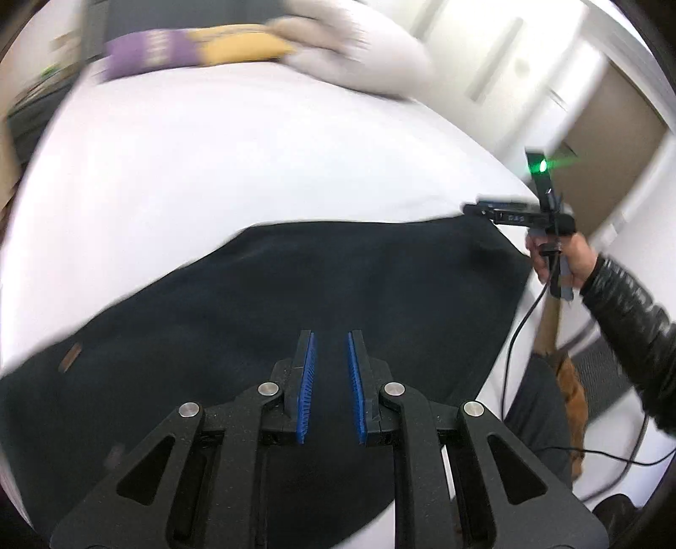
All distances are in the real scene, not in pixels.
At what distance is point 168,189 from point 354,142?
43.9 centimetres

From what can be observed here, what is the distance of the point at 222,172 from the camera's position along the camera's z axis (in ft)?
1.126

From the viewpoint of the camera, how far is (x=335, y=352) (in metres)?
0.229

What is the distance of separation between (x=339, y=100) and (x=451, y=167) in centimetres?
44.7

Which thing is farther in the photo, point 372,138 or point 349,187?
point 372,138

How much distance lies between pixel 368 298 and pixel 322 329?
0.065 m

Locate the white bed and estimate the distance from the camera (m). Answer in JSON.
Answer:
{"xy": [253, 160], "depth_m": 0.388}

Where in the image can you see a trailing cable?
(513, 337)

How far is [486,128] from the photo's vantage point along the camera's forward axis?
1.401m

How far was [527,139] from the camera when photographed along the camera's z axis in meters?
1.273

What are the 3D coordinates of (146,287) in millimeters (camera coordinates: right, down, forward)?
(-179, 12, 203)

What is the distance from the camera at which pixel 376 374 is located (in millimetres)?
90

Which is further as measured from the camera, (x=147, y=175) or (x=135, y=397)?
(x=147, y=175)

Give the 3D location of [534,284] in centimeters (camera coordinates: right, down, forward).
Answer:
(43.8, 1.9, 44.7)

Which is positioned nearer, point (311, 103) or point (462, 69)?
point (311, 103)

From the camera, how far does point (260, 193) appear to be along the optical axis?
1.131ft

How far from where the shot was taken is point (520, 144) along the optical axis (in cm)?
132.4

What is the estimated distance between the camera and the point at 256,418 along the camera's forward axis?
0.063 m

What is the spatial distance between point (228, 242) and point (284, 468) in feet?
0.752
